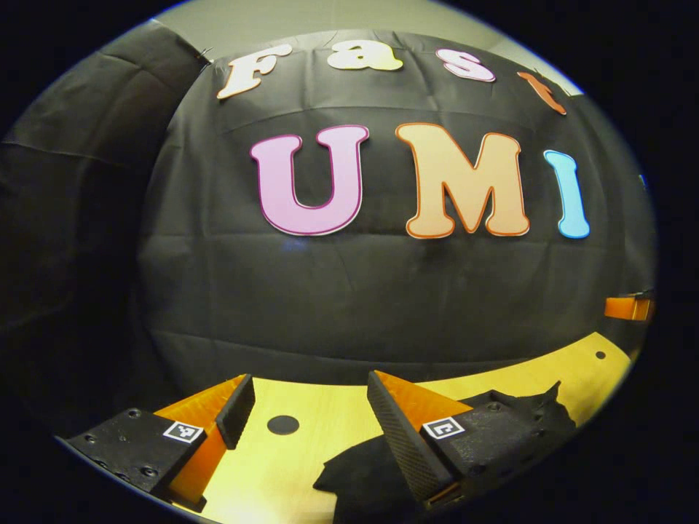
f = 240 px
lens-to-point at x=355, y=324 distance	20.4 in
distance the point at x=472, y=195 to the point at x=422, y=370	19.2 in
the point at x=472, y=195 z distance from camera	17.5 in
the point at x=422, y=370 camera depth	20.2 in
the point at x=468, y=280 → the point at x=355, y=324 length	11.3 in
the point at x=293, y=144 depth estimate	19.1 in
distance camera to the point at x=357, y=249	19.7 in
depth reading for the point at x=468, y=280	18.9 in
